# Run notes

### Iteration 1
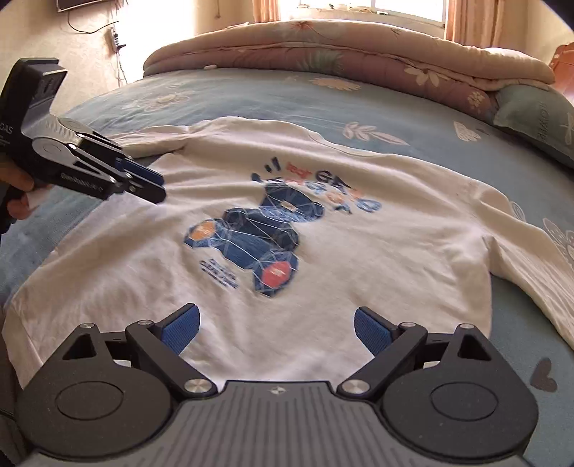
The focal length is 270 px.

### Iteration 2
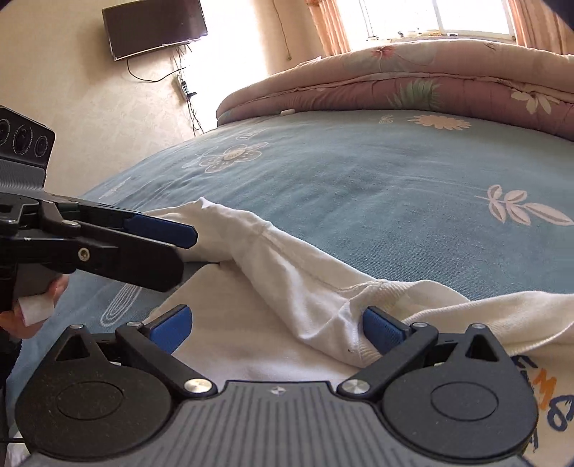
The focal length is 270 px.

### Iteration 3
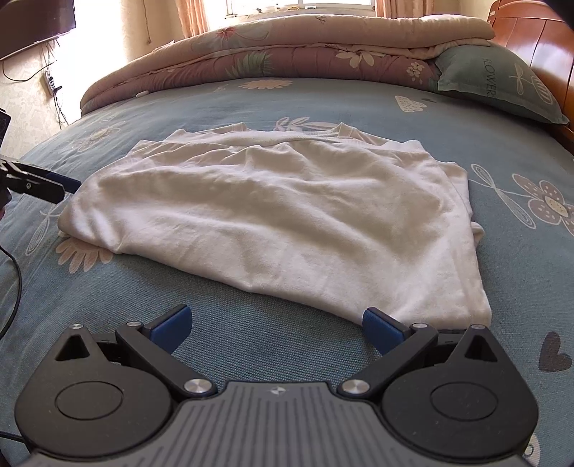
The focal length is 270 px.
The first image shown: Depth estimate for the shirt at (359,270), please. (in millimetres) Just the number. 208
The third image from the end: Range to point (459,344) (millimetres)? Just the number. 69
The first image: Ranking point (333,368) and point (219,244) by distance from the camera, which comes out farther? point (219,244)
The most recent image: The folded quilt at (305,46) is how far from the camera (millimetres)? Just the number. 681
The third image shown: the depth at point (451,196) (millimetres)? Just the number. 202
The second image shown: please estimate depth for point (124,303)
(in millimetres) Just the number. 231
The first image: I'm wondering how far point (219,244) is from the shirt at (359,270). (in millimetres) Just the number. 119
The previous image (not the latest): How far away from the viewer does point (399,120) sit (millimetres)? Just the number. 537
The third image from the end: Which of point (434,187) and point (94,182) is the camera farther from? point (434,187)
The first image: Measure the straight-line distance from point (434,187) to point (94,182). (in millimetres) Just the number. 343
